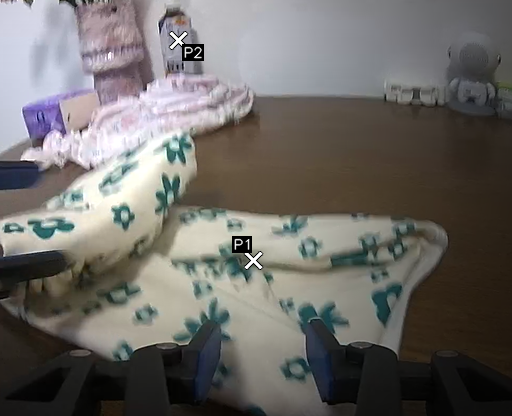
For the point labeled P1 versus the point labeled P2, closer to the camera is the point labeled P1.
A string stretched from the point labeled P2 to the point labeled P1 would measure 579 mm.
